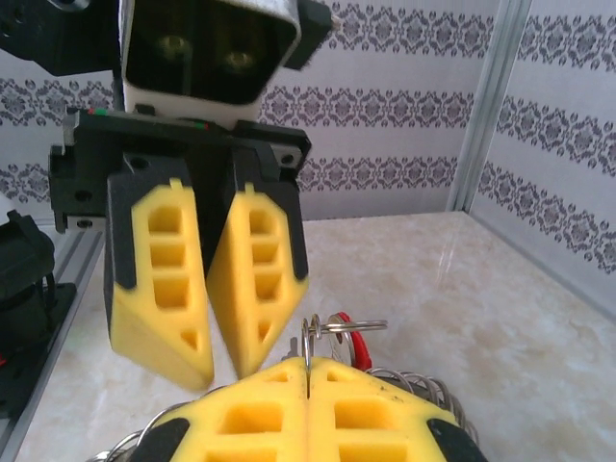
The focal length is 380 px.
> Taking the spot at pixel (183, 313) as the closer one, how much farther is the spot at pixel (238, 151)? Answer in centimeters.
3.2
> Depth to the spot at pixel (431, 427), please. Answer in centimeters.
6.1
> Find which of the spot at pixel (558, 36) and the spot at pixel (297, 168) lies farther from the camera.
spot at pixel (558, 36)
> distance camera the spot at pixel (471, 249)
Answer in centimeters.
67.7
